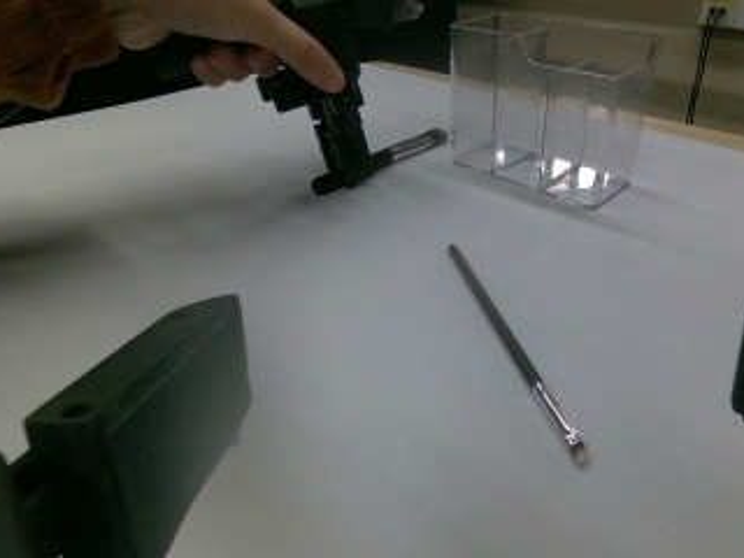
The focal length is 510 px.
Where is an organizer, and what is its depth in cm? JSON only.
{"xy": [552, 75], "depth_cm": 30.5}
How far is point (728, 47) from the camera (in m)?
1.286
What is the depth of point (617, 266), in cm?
28.0
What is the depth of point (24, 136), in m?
0.468
